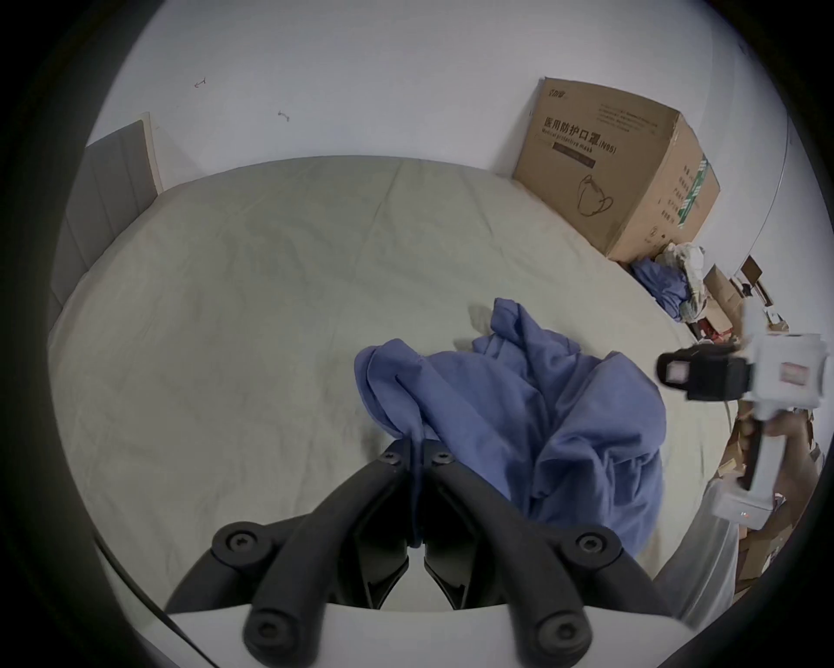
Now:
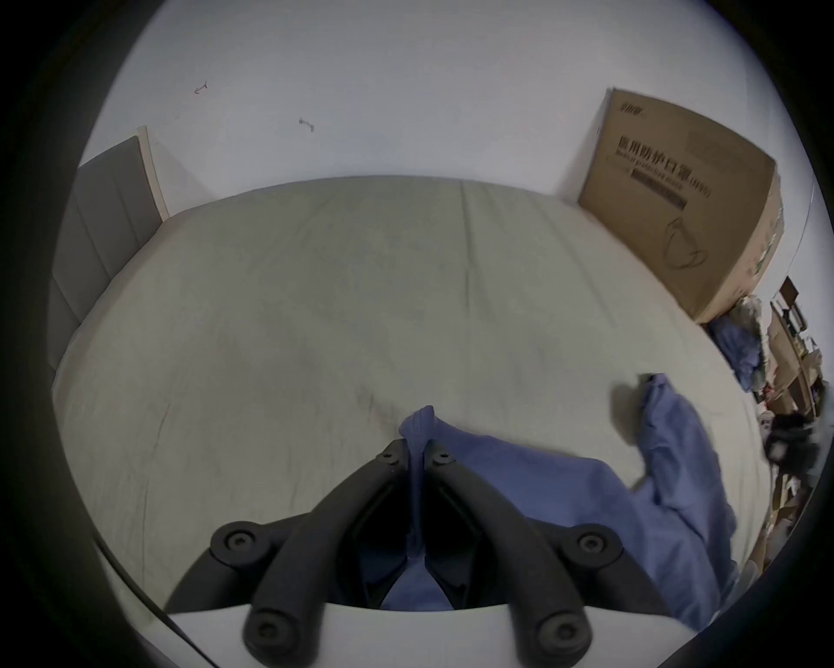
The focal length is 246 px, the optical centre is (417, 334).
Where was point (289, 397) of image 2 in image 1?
[262, 253]
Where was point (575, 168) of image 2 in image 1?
[508, 147]
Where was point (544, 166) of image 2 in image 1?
[479, 145]
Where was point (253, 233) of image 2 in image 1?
[242, 192]
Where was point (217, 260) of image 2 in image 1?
[217, 207]
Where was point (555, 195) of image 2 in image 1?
[489, 169]
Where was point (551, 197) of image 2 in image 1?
[485, 171]
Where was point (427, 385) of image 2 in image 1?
[339, 245]
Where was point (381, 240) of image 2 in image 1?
[329, 191]
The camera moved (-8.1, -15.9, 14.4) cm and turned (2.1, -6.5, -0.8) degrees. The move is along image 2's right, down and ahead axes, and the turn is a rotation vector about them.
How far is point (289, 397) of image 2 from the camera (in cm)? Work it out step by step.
Match in image 1: (262, 253)
Lens distortion: too large to triangulate
Depth: about 18.0 cm
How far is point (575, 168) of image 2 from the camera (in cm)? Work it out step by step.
Match in image 1: (508, 147)
Lens distortion: too large to triangulate
Depth: about 62.1 cm
